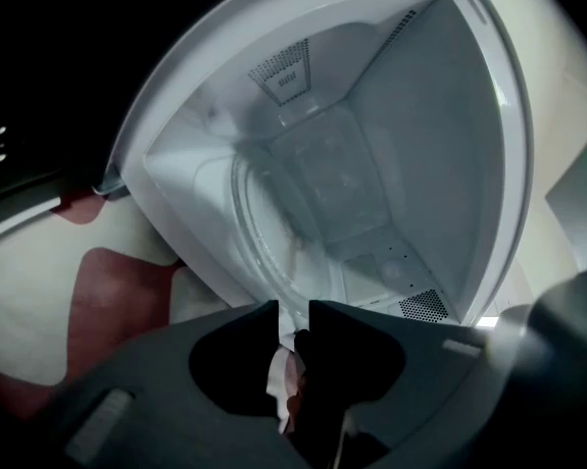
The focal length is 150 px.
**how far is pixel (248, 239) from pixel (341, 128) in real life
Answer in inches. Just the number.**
10.4

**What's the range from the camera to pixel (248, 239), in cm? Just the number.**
13.2

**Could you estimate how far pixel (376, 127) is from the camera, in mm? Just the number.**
202

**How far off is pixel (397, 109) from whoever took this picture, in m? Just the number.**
0.133

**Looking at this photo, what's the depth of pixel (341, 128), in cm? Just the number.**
24.5

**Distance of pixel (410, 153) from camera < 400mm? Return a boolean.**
True

